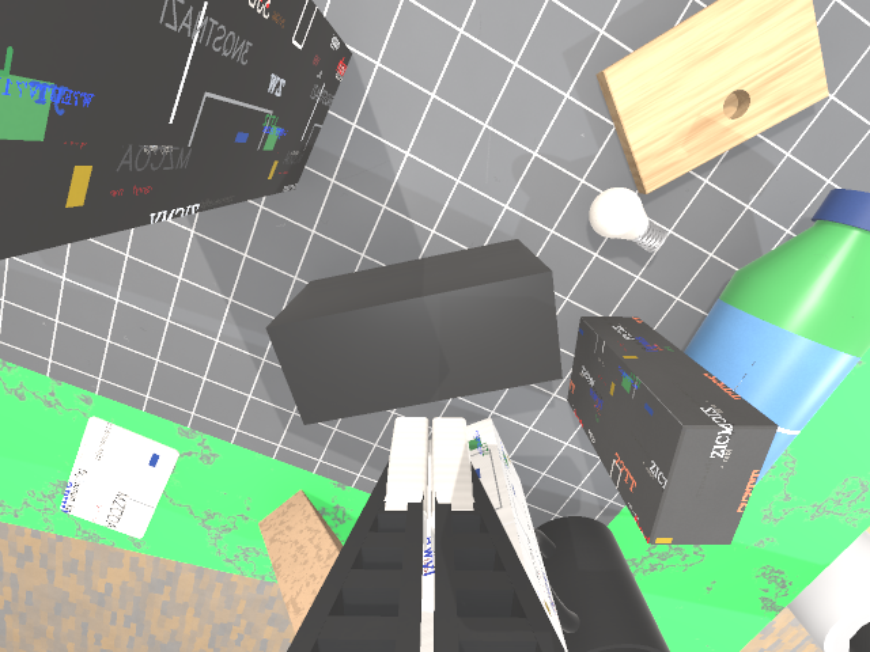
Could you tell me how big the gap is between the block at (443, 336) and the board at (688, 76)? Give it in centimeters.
6.0 cm
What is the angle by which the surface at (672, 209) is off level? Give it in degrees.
0°
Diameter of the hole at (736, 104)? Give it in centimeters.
1.1 cm
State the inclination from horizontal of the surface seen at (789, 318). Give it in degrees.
46°
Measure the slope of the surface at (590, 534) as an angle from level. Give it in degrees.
90°
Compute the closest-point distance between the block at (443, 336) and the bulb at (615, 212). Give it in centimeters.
3.3 cm
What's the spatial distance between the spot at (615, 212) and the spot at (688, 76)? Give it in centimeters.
6.2 cm
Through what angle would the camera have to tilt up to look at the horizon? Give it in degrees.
67°
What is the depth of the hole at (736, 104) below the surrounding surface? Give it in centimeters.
0.7 cm
